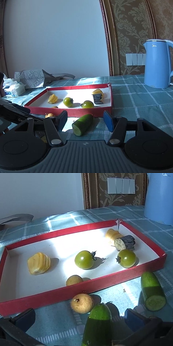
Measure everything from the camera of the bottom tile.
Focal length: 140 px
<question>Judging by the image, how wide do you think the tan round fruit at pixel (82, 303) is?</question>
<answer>0.032 m</answer>
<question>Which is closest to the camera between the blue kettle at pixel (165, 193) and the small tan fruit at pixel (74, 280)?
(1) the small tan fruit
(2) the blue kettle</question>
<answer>1</answer>
